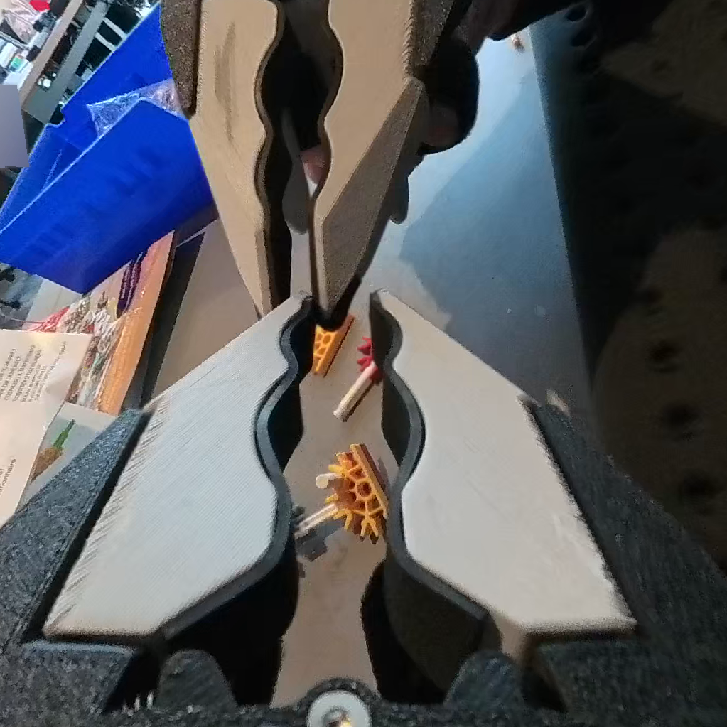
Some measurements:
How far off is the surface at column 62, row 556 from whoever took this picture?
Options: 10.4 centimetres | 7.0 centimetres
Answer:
7.0 centimetres
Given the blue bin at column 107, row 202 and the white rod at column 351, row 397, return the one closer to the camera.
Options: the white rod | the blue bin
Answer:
the white rod
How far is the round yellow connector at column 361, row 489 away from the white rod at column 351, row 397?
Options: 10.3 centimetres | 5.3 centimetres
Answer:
5.3 centimetres
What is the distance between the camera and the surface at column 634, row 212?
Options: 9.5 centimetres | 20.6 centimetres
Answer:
20.6 centimetres
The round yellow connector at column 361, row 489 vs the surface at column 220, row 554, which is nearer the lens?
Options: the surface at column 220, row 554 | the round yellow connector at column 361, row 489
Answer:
the surface at column 220, row 554
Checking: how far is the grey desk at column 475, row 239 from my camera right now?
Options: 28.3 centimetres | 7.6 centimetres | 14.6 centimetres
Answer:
28.3 centimetres
